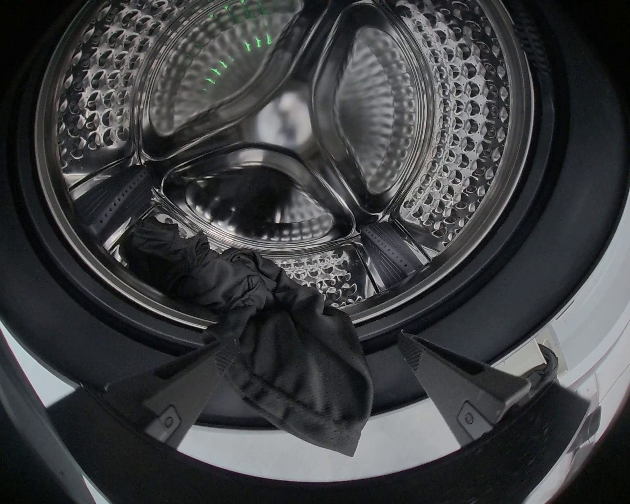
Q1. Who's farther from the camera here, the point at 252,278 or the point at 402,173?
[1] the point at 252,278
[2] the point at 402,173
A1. [2] the point at 402,173

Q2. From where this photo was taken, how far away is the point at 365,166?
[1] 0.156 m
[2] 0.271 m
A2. [2] 0.271 m

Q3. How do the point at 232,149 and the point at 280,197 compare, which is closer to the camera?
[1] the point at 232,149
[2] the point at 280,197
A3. [1] the point at 232,149

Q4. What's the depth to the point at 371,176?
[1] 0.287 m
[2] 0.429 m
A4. [1] 0.287 m

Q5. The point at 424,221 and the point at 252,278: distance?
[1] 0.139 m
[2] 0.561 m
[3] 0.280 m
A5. [3] 0.280 m

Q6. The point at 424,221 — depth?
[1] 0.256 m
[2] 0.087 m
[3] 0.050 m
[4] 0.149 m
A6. [1] 0.256 m

